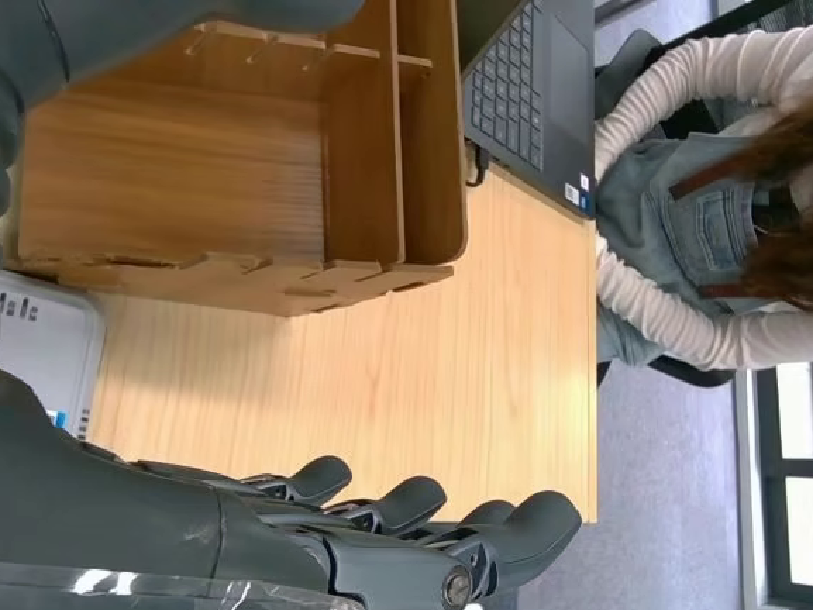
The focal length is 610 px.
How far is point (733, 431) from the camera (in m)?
3.05
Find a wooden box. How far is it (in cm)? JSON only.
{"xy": [244, 168], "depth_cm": 30.2}
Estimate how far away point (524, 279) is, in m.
0.56
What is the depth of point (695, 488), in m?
2.66
